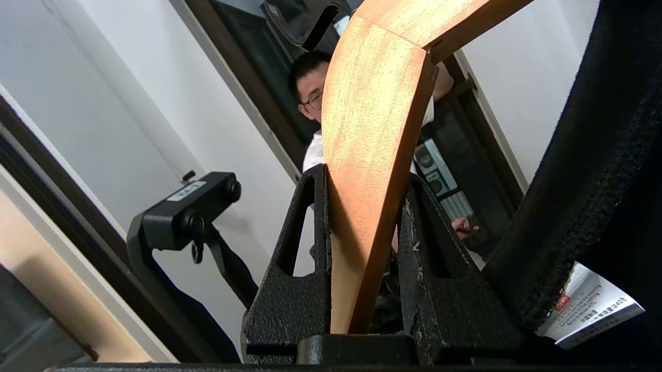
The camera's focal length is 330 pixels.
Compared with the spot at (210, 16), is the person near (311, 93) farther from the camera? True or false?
false

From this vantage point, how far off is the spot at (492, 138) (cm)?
127.9 centimeters

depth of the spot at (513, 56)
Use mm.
1109 millimeters

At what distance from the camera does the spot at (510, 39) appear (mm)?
1091 millimeters

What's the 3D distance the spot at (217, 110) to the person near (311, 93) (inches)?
19.3 inches

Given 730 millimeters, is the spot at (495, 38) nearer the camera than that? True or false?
false

